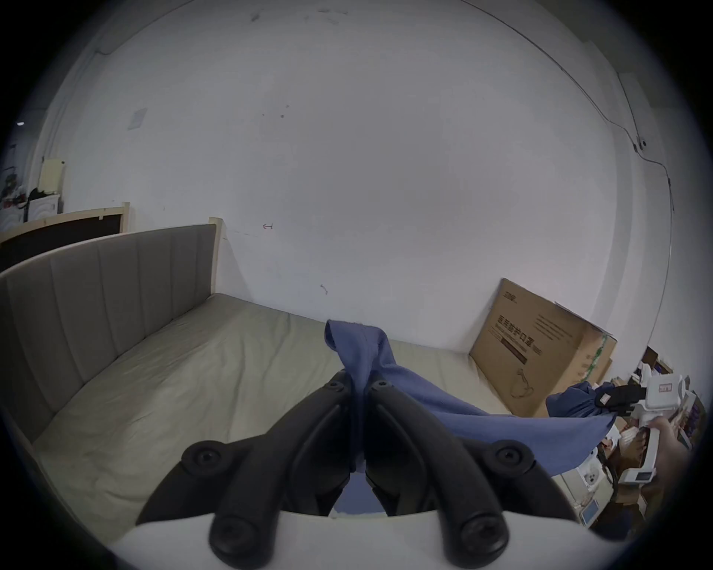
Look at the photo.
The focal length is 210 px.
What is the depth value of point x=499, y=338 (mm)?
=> 926mm.
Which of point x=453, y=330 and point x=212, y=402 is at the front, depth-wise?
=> Point x=212, y=402.
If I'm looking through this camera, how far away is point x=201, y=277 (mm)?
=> 814mm.
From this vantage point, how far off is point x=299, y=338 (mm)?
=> 840mm.
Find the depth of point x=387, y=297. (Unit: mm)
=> 1018mm.
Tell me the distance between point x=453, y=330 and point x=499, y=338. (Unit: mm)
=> 264mm.
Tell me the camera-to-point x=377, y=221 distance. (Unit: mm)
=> 919mm.
